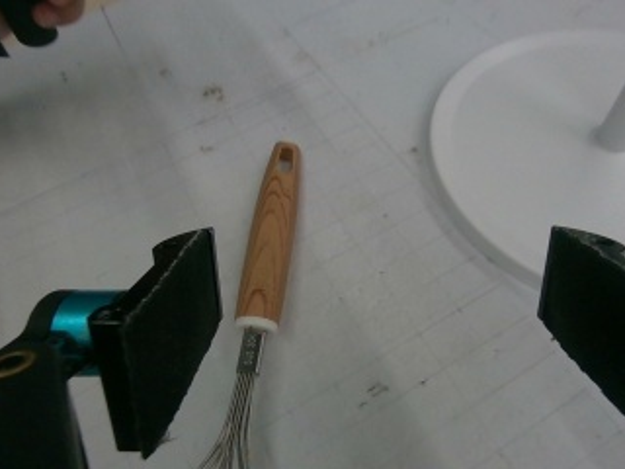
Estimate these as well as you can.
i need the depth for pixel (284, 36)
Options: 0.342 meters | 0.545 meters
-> 0.342 meters
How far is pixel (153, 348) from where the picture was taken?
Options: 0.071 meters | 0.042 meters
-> 0.071 meters
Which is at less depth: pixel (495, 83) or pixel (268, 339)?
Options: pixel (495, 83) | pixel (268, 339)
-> pixel (268, 339)
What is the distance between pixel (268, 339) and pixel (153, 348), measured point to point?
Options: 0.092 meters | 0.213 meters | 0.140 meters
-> 0.140 meters
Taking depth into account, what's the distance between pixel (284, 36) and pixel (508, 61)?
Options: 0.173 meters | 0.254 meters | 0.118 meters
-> 0.173 meters
